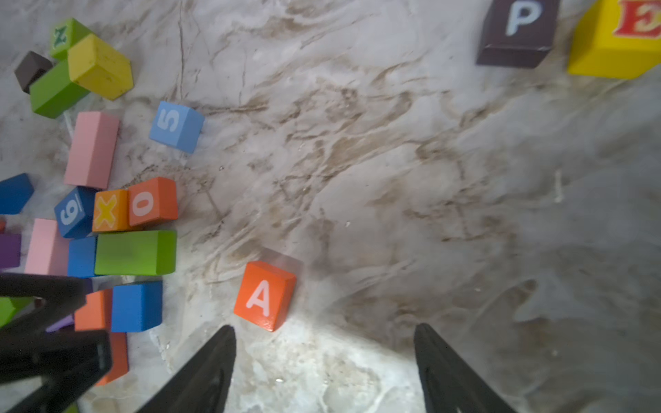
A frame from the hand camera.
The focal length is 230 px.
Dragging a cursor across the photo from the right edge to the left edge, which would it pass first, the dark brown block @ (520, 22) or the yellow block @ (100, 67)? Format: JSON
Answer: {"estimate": "the dark brown block"}
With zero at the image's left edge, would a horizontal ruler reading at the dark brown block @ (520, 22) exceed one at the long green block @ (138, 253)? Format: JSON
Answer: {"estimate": "yes"}
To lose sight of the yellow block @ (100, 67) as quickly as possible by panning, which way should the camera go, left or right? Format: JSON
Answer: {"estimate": "right"}
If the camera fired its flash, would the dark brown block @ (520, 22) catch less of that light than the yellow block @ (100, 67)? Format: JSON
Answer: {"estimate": "no"}
